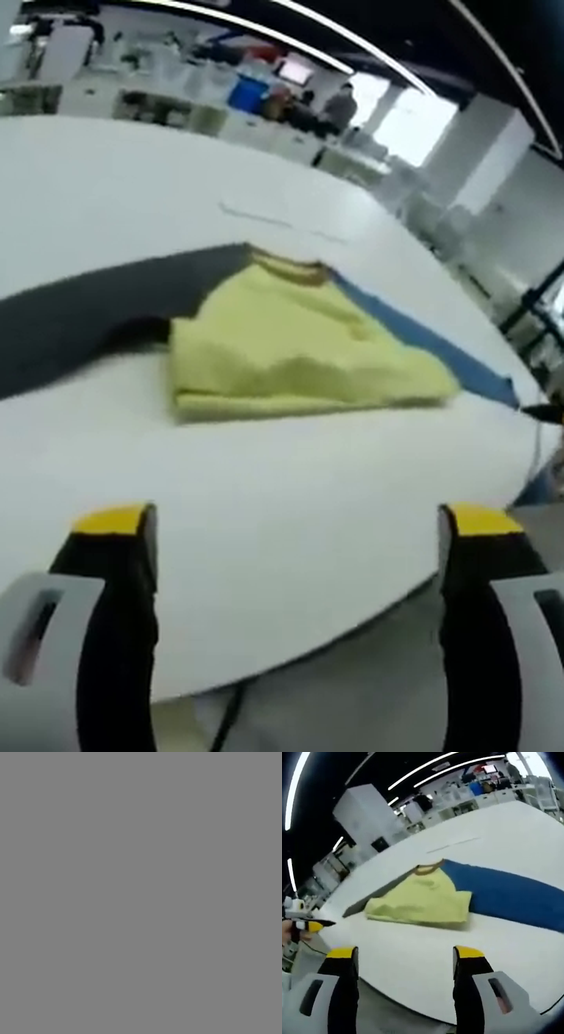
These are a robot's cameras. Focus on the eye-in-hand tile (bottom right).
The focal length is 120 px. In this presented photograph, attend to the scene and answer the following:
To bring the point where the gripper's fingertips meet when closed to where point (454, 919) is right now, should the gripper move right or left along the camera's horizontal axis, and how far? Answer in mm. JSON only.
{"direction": "right", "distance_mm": 67}

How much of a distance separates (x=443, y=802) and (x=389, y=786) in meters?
3.790

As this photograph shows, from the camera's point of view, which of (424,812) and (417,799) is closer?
(424,812)

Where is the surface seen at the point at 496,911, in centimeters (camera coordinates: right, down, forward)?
(13.8, 3.5, 20.3)

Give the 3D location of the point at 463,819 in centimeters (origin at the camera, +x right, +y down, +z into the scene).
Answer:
(30.4, -51.3, 74.8)

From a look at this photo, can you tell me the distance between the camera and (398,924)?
321 mm

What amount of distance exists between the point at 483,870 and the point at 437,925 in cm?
18.2

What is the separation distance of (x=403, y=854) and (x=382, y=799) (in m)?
3.272

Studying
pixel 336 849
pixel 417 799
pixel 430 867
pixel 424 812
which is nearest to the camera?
pixel 430 867

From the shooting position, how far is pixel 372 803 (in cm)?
245.0

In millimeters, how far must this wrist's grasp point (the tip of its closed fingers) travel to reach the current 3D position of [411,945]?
135

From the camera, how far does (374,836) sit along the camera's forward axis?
2.773 meters

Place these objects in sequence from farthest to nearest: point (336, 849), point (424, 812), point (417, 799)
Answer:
point (336, 849) → point (417, 799) → point (424, 812)

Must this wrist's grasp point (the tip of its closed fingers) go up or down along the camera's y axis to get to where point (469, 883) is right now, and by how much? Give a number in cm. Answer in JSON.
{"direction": "up", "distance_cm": 7.9}

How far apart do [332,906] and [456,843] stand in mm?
1127

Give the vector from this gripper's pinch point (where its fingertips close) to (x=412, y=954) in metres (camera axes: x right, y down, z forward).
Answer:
(-0.011, 0.068, 0.103)

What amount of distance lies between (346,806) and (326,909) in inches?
114.51

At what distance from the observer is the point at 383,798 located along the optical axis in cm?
274.6

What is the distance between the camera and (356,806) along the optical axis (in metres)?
2.212

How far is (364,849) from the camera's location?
3123 mm

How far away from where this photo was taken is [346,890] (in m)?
1.040

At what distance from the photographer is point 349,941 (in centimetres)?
37.2

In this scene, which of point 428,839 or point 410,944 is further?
point 428,839

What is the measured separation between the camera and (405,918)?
0.315 meters

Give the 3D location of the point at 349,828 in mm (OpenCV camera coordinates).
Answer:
(-1976, -1851, 2708)

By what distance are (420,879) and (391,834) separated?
291.6 centimetres

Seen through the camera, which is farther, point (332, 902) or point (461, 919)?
point (332, 902)
